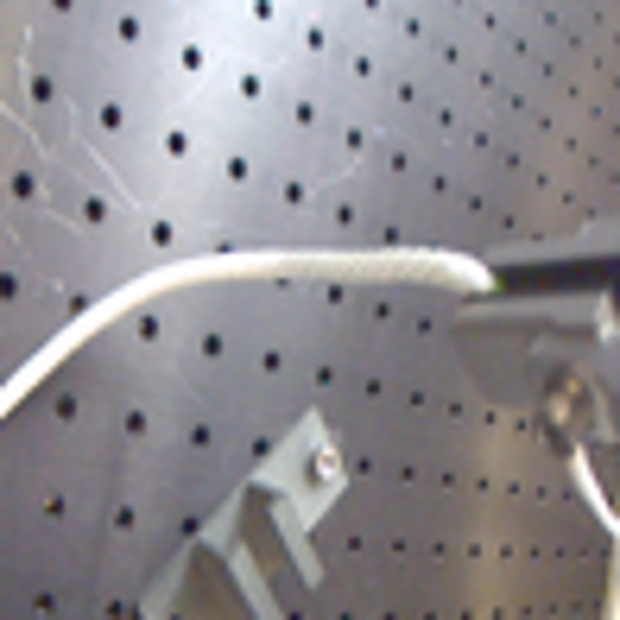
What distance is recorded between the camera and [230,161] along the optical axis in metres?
0.252

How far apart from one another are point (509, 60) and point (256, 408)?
7.84 inches

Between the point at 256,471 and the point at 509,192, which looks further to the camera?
the point at 509,192

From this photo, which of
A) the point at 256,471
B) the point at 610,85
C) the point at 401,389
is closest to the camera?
the point at 256,471

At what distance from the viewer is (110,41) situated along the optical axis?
0.219 meters

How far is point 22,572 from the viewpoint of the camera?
20.0 cm

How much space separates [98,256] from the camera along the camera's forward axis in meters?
0.217

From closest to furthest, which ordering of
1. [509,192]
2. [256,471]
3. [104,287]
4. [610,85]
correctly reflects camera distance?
[104,287]
[256,471]
[509,192]
[610,85]

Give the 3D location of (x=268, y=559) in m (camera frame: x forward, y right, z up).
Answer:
(0.244, -0.016, -0.071)

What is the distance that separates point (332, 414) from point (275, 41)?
0.378 feet

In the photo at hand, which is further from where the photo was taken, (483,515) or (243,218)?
(483,515)

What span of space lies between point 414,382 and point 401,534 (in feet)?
0.170

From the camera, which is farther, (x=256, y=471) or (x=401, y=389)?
(x=401, y=389)

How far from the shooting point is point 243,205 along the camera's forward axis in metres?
0.248

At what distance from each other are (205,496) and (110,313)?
2.65 inches

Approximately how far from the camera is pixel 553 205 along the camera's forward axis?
0.354 m

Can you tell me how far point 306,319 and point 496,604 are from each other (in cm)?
16.4

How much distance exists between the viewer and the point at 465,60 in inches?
12.44

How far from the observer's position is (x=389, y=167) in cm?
28.7

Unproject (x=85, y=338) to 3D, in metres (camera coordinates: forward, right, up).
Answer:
(0.200, -0.070, -0.007)

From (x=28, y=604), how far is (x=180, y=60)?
0.502 ft

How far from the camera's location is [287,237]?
0.259 metres

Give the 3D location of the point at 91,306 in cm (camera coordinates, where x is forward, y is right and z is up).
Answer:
(21.6, -7.3, 0.1)
